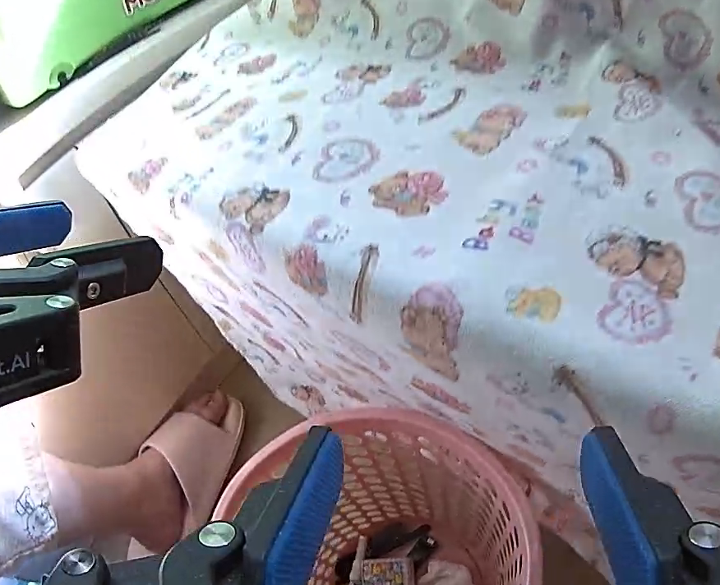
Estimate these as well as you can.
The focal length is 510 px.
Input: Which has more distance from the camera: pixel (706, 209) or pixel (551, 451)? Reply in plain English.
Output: Comparing pixel (706, 209) and pixel (551, 451), the more distant object is pixel (551, 451).
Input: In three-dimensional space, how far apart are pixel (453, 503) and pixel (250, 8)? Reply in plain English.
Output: Pixel (453, 503) and pixel (250, 8) are 0.476m apart.
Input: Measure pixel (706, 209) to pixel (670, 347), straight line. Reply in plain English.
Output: The straight-line distance between pixel (706, 209) and pixel (670, 347) is 0.074m.
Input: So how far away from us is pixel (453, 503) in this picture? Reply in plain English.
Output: Pixel (453, 503) is at a depth of 0.440m.
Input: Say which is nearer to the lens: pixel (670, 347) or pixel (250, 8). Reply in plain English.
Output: Between pixel (670, 347) and pixel (250, 8), the one closer to the camera is pixel (670, 347).
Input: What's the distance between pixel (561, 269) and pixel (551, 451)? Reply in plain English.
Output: The vector from pixel (561, 269) to pixel (551, 451) has a length of 0.096m.
